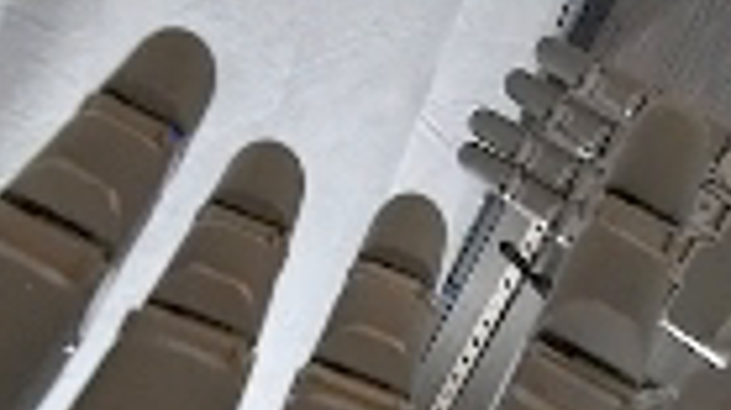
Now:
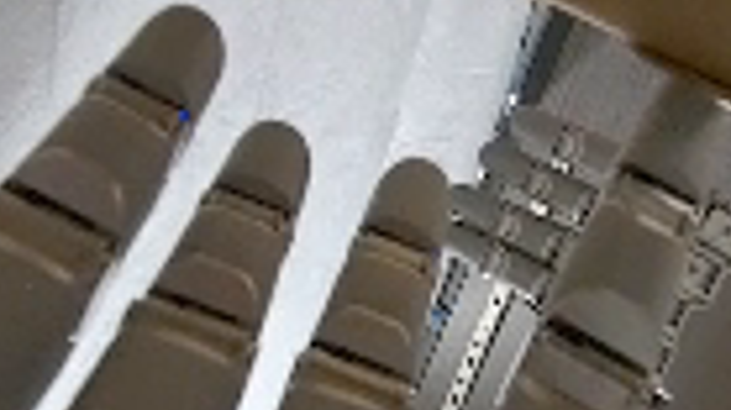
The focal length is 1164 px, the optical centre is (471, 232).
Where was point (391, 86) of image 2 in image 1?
[430, 47]
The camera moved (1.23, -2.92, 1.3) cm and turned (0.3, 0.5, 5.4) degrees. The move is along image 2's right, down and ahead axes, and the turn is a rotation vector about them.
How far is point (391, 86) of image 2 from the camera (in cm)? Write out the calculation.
In image 1: (430, 47)
Lens distortion: small, but non-square pixels can throw off triangulation
Estimated depth ≈ 115.1 cm
